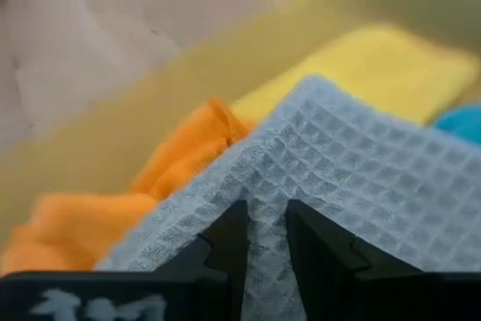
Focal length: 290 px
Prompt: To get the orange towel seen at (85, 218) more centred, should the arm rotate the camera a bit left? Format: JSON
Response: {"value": "yes"}

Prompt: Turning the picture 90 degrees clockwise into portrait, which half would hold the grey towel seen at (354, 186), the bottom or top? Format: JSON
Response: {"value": "bottom"}

